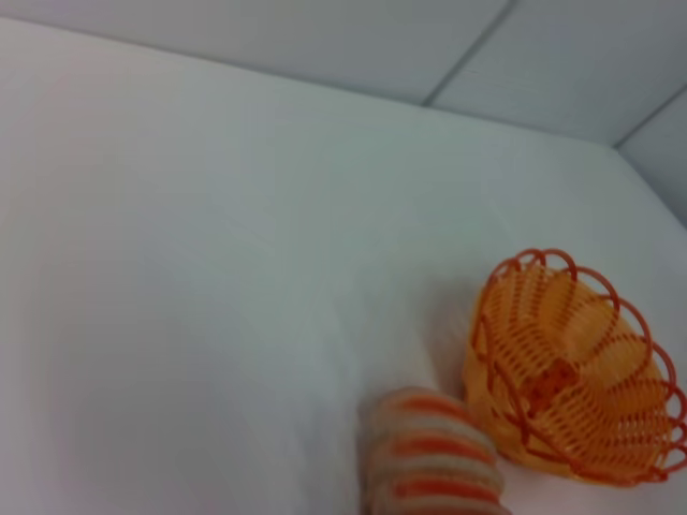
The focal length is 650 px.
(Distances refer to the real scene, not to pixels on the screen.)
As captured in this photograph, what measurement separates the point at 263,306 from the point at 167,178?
79mm

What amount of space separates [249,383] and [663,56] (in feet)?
2.018

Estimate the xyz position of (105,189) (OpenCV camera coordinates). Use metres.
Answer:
(-0.101, -0.031, 0.288)

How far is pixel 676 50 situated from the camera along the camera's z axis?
26.94 inches

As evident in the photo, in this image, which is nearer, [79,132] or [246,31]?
[79,132]

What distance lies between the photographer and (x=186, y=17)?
0.377 m

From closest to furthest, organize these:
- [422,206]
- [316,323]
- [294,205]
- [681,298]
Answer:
[316,323]
[294,205]
[422,206]
[681,298]

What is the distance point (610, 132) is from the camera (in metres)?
0.792

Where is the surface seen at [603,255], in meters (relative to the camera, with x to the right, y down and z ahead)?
(0.236, -0.005, 0.584)

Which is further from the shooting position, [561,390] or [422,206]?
[422,206]

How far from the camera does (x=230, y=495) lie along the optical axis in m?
0.231

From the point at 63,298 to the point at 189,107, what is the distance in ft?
0.518

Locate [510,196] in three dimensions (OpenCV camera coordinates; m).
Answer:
(0.145, -0.053, 0.546)

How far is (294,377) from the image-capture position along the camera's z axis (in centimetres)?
28.3

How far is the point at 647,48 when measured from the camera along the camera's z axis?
651 mm

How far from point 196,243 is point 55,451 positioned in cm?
11.8

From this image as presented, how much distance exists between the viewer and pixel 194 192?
321mm

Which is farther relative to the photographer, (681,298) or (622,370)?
(681,298)

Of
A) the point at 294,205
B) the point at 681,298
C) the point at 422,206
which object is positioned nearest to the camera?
the point at 294,205

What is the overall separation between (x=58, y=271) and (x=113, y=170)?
0.224 ft

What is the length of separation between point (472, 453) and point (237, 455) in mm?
92

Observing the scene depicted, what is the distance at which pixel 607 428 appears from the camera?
36.7cm

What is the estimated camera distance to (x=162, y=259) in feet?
0.923
